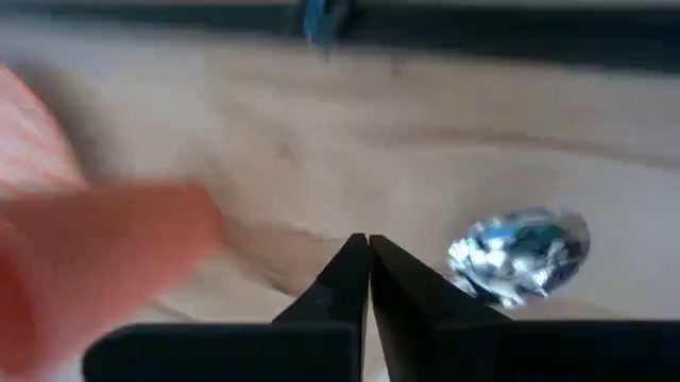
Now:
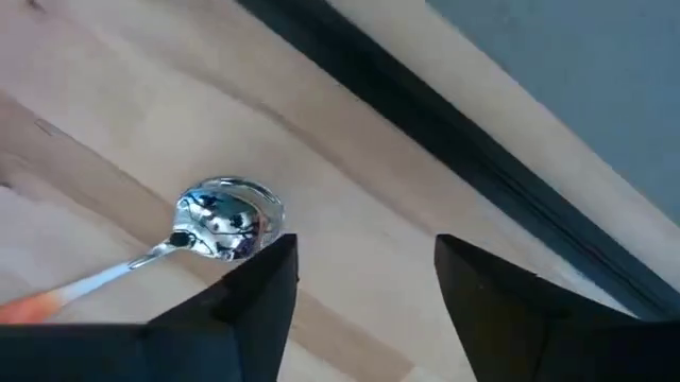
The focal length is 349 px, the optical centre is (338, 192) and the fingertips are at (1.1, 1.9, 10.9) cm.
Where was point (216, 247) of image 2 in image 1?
[516, 293]
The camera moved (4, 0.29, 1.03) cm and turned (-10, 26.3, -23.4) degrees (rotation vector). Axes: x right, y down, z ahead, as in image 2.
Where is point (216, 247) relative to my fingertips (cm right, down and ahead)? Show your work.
In image 1: (516, 293)
Lens distortion: small
Without the rotation = (516, 293) rotated by (10, -26.3, 23.4) degrees = (308, 248)
Parallax in x = 308 − 216 = 92 px
Pixels from centre = 308 − 338 = -30 px
Depth = (focal length × move right − pixels from centre × move ahead) ÷ parallax = (349 × 4 − (-30) × 1.03) ÷ 92 = (1396 − (-30.9)) ÷ 92 = 1426.9 ÷ 92 = 15.5 cm
Right of the camera = (x − centre x) × depth ÷ focal length = (216 − 338) × 15.5 ÷ 349 = -5.4 cm
Down from the camera = (y − centre y) × depth ÷ focal length = (247 − 192) × 15.5 ÷ 349 = 2.4 cm
Offset = (right, down, depth) − fingertips = (-5.4, 2.4, 15.5) − (1.1, 1.9, 10.9) = (-6.5, 0.5, 4.6) cm
Would the fingertips close on that exact spot? no
